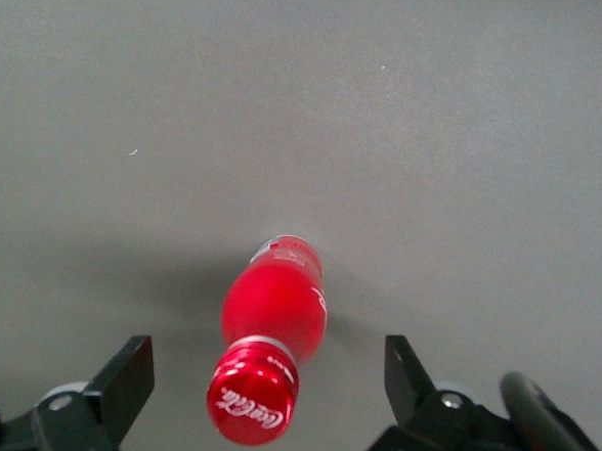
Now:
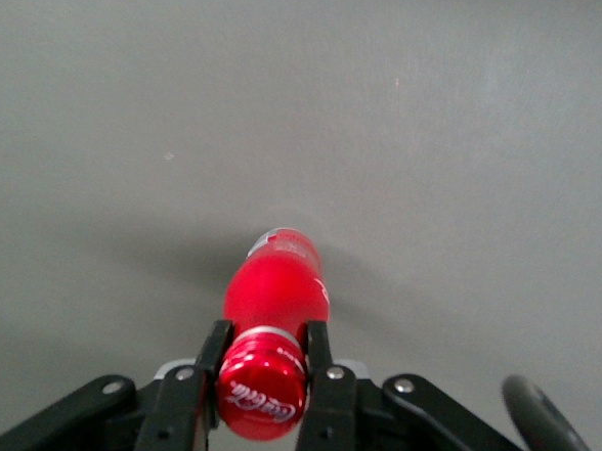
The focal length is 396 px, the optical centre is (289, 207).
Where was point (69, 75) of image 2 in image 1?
[15, 60]
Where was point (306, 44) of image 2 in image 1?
[284, 26]
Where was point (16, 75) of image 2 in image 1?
out of view
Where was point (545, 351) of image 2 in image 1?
[547, 353]
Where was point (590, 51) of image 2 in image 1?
[581, 34]
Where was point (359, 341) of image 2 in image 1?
[350, 351]
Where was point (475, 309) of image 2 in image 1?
[473, 311]
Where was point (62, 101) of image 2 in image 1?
[8, 91]
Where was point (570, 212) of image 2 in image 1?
[568, 203]
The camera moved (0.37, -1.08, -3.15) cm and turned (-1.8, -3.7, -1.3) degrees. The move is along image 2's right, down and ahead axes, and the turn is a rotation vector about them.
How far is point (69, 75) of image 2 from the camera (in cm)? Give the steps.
Match in image 1: (15, 60)
Lens distortion: small
Without the rotation = (15, 60) rotated by (1.8, 3.7, 1.3) degrees = (52, 46)
Parallax in y = 46 − 75 = -29 px
Pixels from centre = 46 − 207 = -161 px
Depth = (focal length × move down − pixels from centre × move ahead) / parallax = (396 × (-1.08) − (-161) × (-3.15)) / (-29) = (-427.68 − 507.15) / (-29) = -934.83 / (-29) = 32.2 cm
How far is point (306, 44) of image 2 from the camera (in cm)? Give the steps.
Match in image 1: (284, 26)
Lens distortion: small
Without the rotation = (284, 26) rotated by (1.8, 3.7, 1.3) degrees = (314, 11)
Parallax in y = 11 − 44 = -33 px
Pixels from centre = 11 − 207 = -196 px
Depth = (focal length × move down − pixels from centre × move ahead) / parallax = (396 × (-1.08) − (-196) × (-3.15)) / (-33) = (-427.68 − 617.4) / (-33) = -1045.08 / (-33) = 31.7 cm
